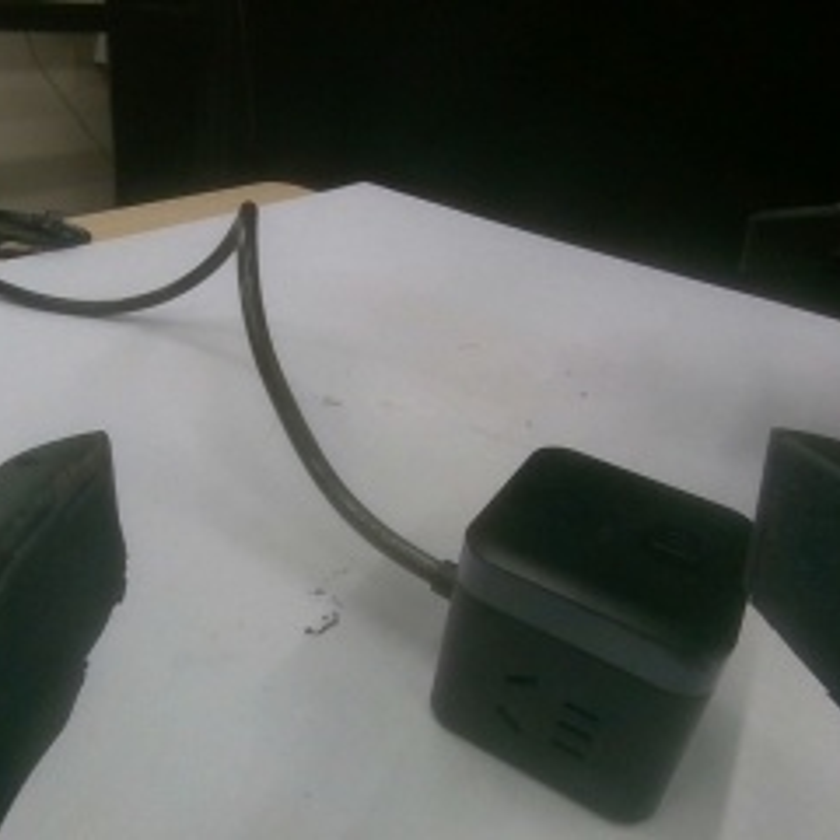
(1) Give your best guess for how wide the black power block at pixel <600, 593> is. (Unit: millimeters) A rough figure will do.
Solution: 56 mm
